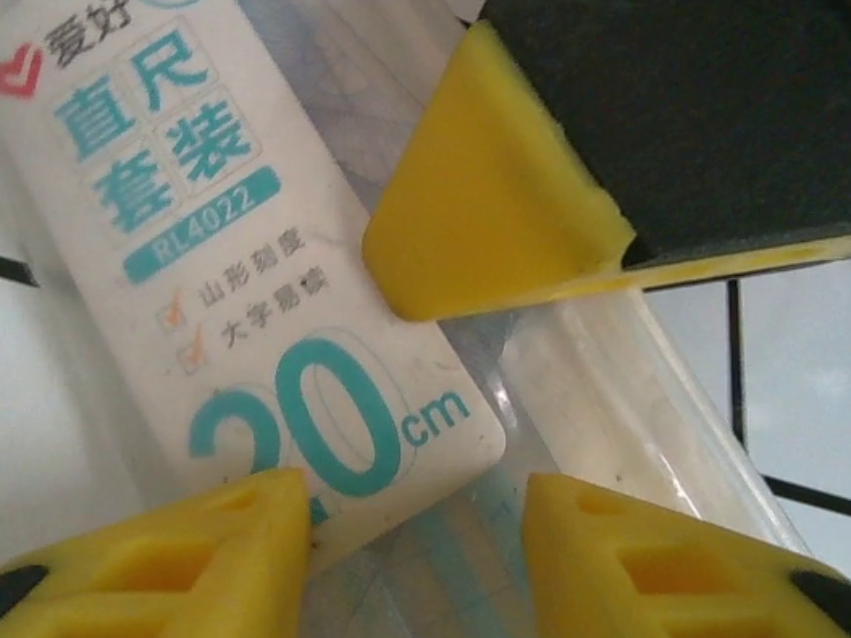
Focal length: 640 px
To line the gripper up with the ruler pack located at (x=217, y=204), it should move 3 cm left and 4 cm up.
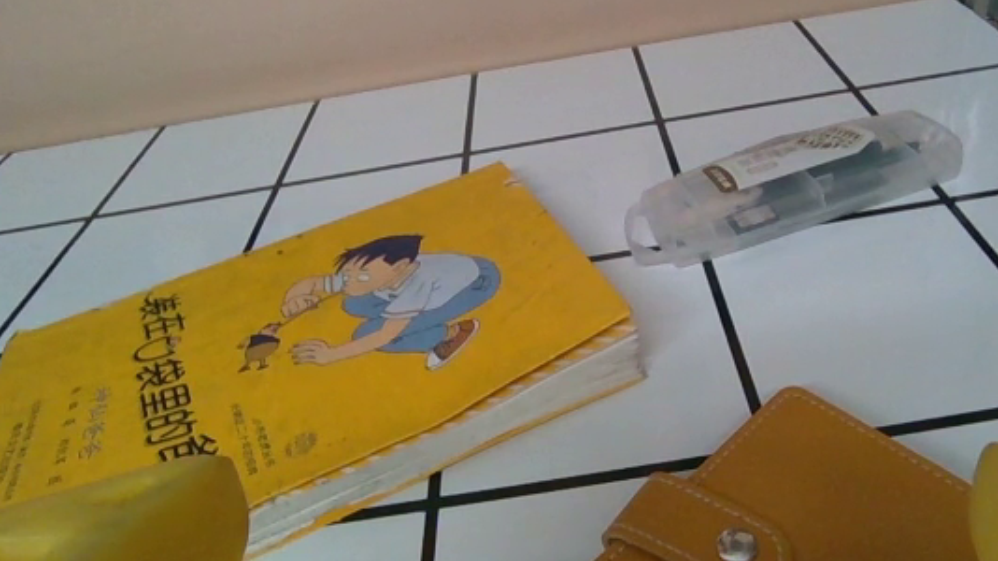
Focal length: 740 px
To line the gripper up with the wallet located at (x=782, y=518), it should move 5 cm right and 7 cm down.
